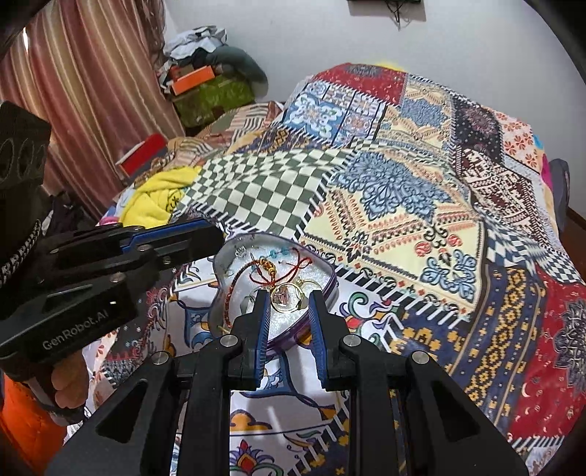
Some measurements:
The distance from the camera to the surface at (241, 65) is 1154mm.
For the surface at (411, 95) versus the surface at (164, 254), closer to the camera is the surface at (164, 254).
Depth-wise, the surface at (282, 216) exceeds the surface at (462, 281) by 95mm.
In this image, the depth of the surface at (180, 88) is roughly 1079mm.
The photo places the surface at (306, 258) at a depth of 176mm.
